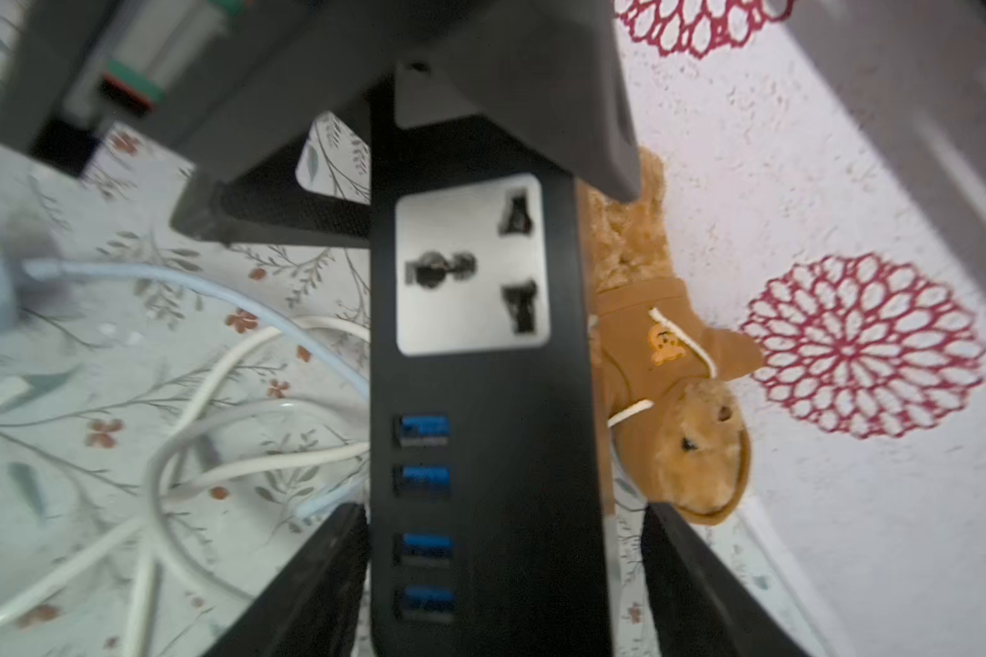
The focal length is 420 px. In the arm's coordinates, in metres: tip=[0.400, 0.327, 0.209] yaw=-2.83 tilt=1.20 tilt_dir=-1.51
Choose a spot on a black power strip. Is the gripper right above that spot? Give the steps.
Black power strip: at (481, 377)
Spot straight below the gripper: (507, 529)
Gap right in the picture ~ -0.018 m
Gap up in the picture ~ 0.023 m
Picture right, in the arm's axes = (cos(yaw), sin(yaw)) = (cos(-2.83), sin(-2.83)) = (-0.952, -0.307)
Picture up, in the arm's axes = (-sin(yaw), cos(yaw)) = (0.307, -0.952)
Move = gap right * picture right + gap up * picture up = -0.018 * (-0.952, -0.307) + 0.023 * (0.307, -0.952) = (0.024, -0.016) m
Goal = tip + move = (0.400, 0.327) + (0.024, -0.016) = (0.424, 0.311) m
Length of the move = sqrt(0.024**2 + (-0.016)**2) = 0.029 m
Lined up (within 0.02 m)? 0.029 >= 0.02, so no
